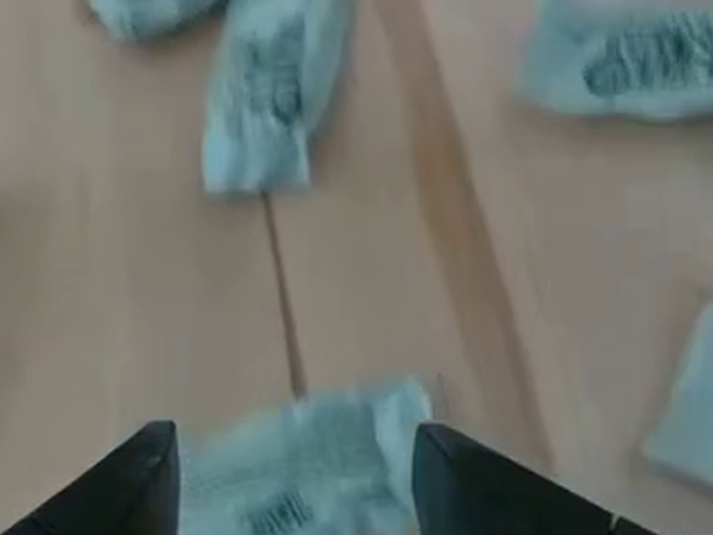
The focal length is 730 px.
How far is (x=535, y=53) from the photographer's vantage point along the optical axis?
0.17 m

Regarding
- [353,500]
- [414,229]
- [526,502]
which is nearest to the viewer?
[526,502]

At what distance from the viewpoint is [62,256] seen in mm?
166

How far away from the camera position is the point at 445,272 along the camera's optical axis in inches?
6.23

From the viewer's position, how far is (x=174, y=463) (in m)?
0.09

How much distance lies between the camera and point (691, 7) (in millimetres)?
177

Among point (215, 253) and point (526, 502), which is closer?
point (526, 502)

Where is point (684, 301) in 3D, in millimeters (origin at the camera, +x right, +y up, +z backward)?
(62, -7, -153)

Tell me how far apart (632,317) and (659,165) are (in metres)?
0.03

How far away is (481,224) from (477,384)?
0.114ft

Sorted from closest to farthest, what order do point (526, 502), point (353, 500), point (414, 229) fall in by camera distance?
point (526, 502), point (353, 500), point (414, 229)

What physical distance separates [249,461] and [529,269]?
0.07 meters

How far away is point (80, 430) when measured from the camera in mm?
149

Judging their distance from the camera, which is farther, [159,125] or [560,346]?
[159,125]

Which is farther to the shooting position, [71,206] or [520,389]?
[71,206]

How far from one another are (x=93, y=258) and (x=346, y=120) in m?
0.07

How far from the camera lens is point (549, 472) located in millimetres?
141

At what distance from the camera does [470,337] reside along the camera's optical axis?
0.15 metres

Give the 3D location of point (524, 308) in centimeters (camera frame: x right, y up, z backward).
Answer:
(3.3, -0.9, -15.4)

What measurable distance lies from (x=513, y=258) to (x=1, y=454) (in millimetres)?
118

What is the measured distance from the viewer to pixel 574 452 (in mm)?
142

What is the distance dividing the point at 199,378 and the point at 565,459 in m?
0.07

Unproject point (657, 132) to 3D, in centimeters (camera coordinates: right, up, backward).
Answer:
(6.1, 2.8, -16.7)
